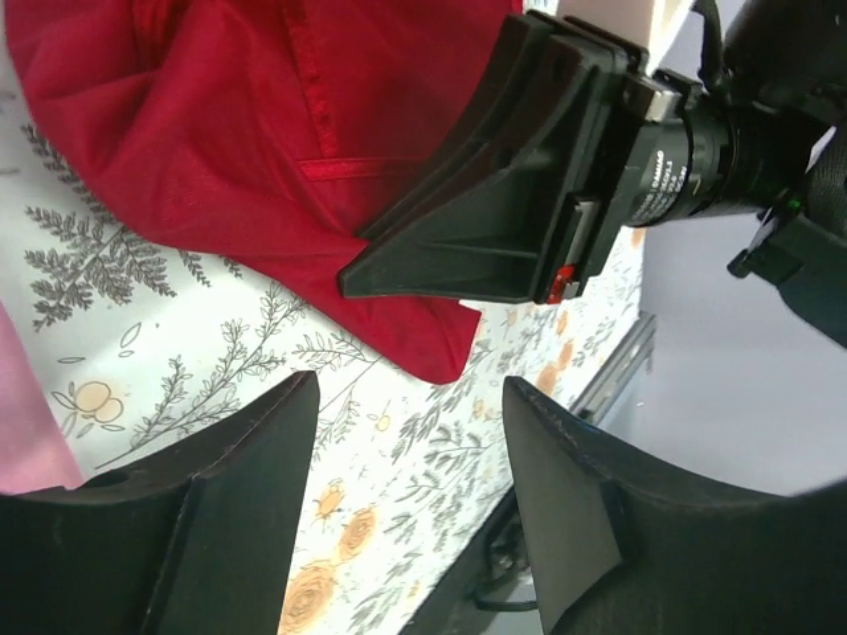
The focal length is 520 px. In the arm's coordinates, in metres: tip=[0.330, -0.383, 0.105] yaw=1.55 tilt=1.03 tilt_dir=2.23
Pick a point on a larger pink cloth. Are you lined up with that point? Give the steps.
Larger pink cloth: pixel (36, 459)
Going straight down, the gripper lands at: (239, 328)
Offset right in the image ≈ -0.073 m
Offset up in the image ≈ -0.020 m
Image right, in the arm's axes = (cos(yaw), sin(yaw)) = (cos(1.55), sin(1.55)) = (0.021, 1.000)
Image up, in the arm's axes = (-sin(yaw), cos(yaw)) = (-1.000, 0.021)
Move = offset right * image right + offset up * image up = -0.073 * (0.021, 1.000) + (-0.020) * (-1.000, 0.021) = (0.018, -0.073) m
Target = tip + move = (0.330, -0.383) + (0.018, -0.073) = (0.348, -0.456) m
Distance to move = sqrt(0.018^2 + (-0.073)^2) = 0.075 m
Lined up (within 0.02 m)? 0.075 >= 0.02, so no
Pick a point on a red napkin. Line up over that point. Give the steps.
Red napkin: pixel (245, 131)
Going straight down, the gripper lands at: (239, 328)
Offset right in the image ≈ 0.007 m
Offset up in the image ≈ 0.071 m
Image right, in the arm's axes = (cos(yaw), sin(yaw)) = (cos(1.55), sin(1.55)) = (0.021, 1.000)
Image up, in the arm's axes = (-sin(yaw), cos(yaw)) = (-1.000, 0.021)
Move = offset right * image right + offset up * image up = 0.007 * (0.021, 1.000) + 0.071 * (-1.000, 0.021) = (-0.071, 0.008) m
Target = tip + move = (0.330, -0.383) + (-0.071, 0.008) = (0.259, -0.375) m
Distance to move = sqrt((-0.071)^2 + 0.008^2) = 0.071 m
Lined up before the move (within 0.02 m)? 0.071 >= 0.02, so no
